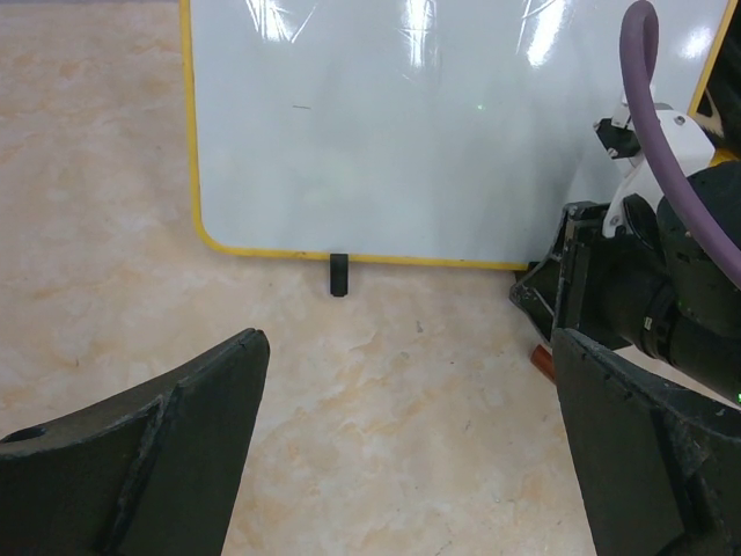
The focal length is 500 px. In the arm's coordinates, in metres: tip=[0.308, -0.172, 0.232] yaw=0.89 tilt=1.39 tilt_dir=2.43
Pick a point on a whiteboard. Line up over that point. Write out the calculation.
Whiteboard: pixel (394, 145)
Where the gripper would land: (351, 465)
Offset right in the image: about 0.011 m
Offset up in the image: about 0.189 m
Image right, in the arm's axes = (cos(yaw), sin(yaw)) = (cos(0.89), sin(0.89)) = (0.629, 0.777)
Image up, in the arm's axes = (-sin(yaw), cos(yaw)) = (-0.777, 0.629)
Move = offset right * image right + offset up * image up = 0.011 * (0.629, 0.777) + 0.189 * (-0.777, 0.629) = (-0.140, 0.127) m
New position = tip + move = (0.308, -0.172) + (-0.140, 0.127) = (0.168, -0.045) m
Length of the move = sqrt((-0.140)^2 + 0.127^2) = 0.189 m
Lined up before moving (within 0.02 m)? 0.189 >= 0.02, so no
